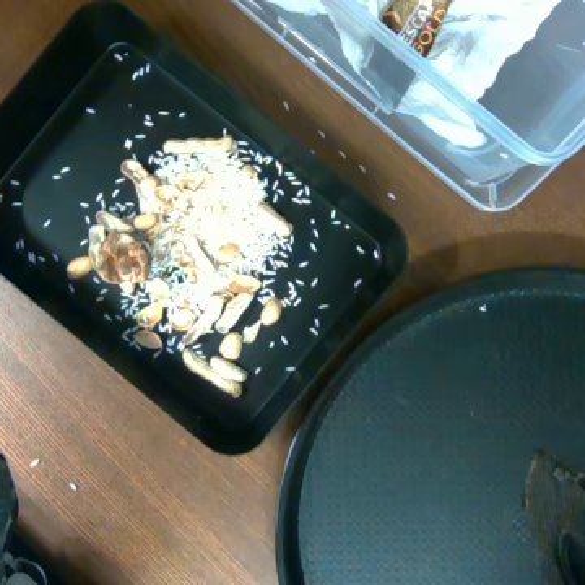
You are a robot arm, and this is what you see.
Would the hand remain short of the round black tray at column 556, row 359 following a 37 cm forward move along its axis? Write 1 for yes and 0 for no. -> 0
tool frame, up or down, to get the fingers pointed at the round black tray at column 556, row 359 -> down
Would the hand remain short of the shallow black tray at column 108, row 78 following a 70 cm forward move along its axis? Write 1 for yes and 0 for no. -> 0
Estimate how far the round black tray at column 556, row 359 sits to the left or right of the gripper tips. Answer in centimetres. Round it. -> right by 20 cm
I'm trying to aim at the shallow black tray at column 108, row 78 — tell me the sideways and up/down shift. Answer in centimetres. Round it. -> left by 12 cm, up by 4 cm
